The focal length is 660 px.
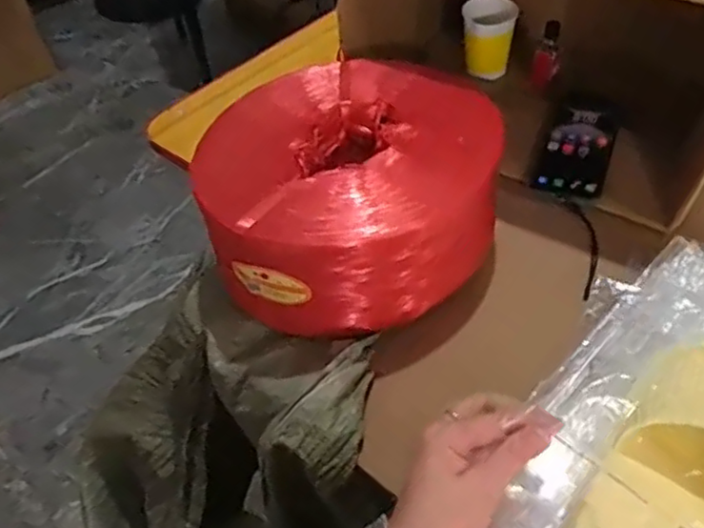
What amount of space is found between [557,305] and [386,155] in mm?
292

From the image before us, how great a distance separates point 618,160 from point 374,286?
0.319 meters

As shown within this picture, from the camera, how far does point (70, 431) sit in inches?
53.82

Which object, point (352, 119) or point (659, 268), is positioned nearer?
point (659, 268)

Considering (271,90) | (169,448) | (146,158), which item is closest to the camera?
(271,90)

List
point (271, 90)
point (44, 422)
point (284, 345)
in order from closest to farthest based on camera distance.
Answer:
point (284, 345) < point (271, 90) < point (44, 422)

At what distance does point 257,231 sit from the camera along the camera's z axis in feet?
1.741

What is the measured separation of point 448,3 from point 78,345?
1.107 m

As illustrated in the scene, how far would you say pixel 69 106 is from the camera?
6.573ft

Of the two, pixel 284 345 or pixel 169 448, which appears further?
pixel 169 448

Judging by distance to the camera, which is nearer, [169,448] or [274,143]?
[274,143]

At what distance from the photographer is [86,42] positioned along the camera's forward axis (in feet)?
7.016

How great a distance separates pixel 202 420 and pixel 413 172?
1.416 feet

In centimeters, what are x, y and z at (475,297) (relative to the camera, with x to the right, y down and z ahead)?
(11.8, 3.2, 62.4)

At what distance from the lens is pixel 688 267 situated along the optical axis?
0.554 m

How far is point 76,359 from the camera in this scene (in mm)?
1508

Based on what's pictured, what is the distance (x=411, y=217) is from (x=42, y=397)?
3.977 feet

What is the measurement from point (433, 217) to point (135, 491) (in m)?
0.632

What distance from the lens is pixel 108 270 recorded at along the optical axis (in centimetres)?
166.4

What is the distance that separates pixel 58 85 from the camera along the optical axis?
2.065m

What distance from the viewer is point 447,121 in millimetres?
608

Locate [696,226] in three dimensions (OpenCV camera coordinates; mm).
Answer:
(360, -39, 669)

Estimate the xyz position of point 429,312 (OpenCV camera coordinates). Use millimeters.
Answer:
(73, 45, 621)
